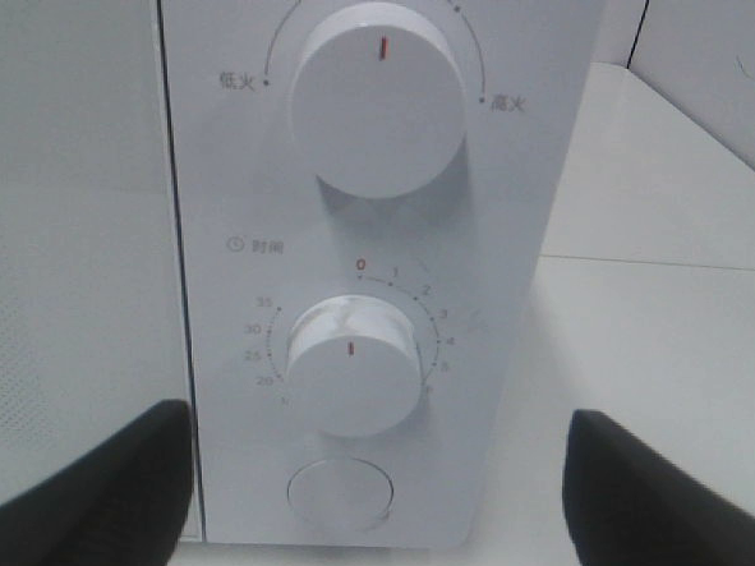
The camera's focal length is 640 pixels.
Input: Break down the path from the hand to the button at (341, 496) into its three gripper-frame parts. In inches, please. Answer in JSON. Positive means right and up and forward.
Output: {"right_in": -0.5, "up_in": -2.6, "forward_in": 2.7}
